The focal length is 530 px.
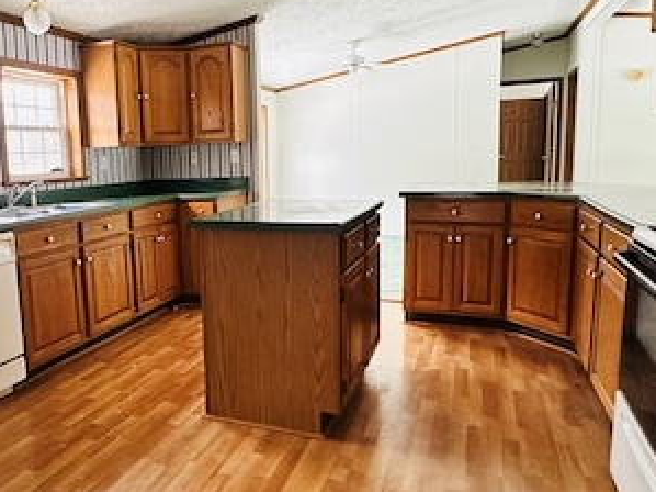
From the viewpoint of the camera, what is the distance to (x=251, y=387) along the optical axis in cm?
238

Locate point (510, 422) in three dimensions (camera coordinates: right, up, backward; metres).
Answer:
(0.73, -0.76, -2.59)

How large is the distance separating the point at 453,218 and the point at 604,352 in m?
1.25

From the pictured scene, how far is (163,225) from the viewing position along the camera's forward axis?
3.97 m

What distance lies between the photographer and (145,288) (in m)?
3.73

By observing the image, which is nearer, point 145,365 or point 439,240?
point 145,365

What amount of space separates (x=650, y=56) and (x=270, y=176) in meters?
4.48

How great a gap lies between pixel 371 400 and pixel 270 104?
578 centimetres

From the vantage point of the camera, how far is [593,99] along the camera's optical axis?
5.91m

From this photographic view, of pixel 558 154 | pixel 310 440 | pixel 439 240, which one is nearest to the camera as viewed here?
pixel 310 440

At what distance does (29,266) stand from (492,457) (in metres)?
2.34

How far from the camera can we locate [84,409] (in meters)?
2.41

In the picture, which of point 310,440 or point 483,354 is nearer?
point 310,440

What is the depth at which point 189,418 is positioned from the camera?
2.41 meters

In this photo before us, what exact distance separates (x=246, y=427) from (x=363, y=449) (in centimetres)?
51

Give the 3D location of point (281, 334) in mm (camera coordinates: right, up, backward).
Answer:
(-236, -382, -2325)

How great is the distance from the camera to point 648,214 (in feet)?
7.58

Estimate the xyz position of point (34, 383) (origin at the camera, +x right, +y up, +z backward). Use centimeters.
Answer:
(-165, -77, -267)

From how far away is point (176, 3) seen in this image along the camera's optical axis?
3.47m

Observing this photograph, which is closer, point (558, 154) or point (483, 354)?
point (483, 354)

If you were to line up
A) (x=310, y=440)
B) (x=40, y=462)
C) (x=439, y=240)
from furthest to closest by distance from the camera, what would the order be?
(x=439, y=240)
(x=310, y=440)
(x=40, y=462)

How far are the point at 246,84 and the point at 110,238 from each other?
186 cm

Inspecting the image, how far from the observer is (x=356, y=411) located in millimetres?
2607
